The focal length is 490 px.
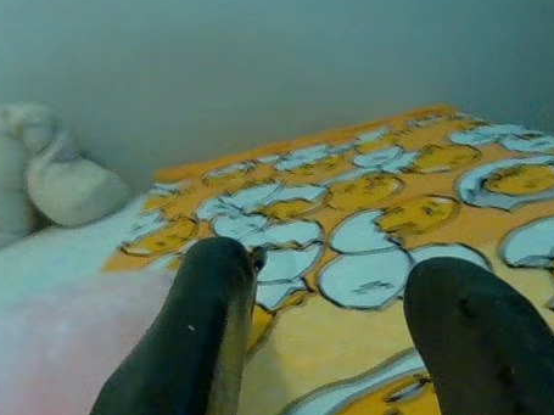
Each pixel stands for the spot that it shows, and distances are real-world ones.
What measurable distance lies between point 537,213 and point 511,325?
1.927 feet

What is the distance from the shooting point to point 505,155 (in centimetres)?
81.6

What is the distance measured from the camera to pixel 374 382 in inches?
15.11

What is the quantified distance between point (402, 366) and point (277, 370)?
0.368ft

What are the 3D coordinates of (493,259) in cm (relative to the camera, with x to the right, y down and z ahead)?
(22.8, 5.6, 51.2)

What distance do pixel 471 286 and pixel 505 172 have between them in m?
0.733

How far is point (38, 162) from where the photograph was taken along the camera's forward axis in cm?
118.6

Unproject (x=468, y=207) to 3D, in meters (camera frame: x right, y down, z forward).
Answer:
(0.258, 0.001, 0.662)

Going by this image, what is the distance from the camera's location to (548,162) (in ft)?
2.397

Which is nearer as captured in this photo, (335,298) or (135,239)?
(335,298)

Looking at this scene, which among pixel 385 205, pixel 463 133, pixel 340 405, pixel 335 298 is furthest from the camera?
pixel 463 133

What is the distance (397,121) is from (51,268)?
878mm

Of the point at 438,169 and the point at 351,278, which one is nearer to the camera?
the point at 351,278

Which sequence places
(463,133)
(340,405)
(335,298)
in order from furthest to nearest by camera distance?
(463,133) → (335,298) → (340,405)

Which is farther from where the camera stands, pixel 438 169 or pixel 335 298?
pixel 438 169

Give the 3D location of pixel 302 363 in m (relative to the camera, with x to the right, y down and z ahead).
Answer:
(0.023, 0.140, 0.436)

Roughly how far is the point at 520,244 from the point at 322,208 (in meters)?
0.349

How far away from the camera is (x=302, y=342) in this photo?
18.46 inches

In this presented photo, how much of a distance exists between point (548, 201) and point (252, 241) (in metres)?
0.409

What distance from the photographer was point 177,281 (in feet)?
0.288

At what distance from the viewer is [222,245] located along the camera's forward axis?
10.4cm

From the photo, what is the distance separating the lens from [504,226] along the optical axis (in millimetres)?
578

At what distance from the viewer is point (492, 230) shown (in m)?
0.577
